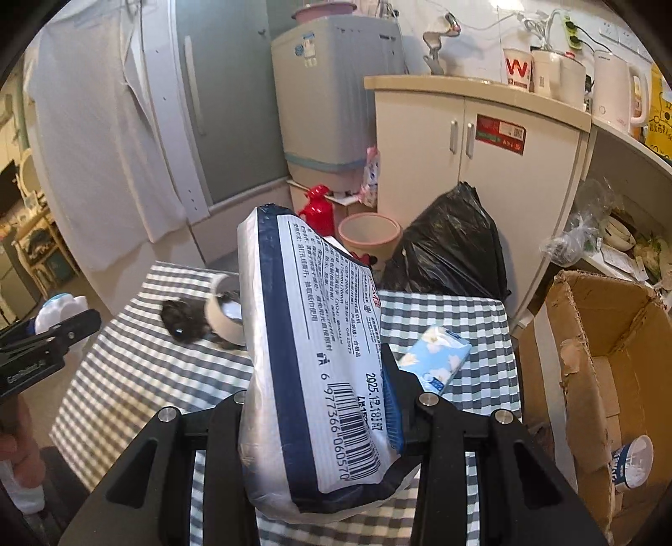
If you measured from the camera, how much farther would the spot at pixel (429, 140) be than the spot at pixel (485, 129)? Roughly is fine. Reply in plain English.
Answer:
0.16 m, approximately.
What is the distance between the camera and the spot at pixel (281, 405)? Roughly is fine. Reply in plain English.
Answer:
Estimated at 0.06 m.
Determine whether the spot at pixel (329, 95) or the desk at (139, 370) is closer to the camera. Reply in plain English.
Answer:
The desk at (139, 370) is nearer the lens.
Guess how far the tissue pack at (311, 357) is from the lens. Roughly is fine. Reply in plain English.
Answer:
0.08 m from the camera.
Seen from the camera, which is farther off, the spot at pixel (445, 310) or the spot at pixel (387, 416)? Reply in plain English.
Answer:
I think the spot at pixel (445, 310).
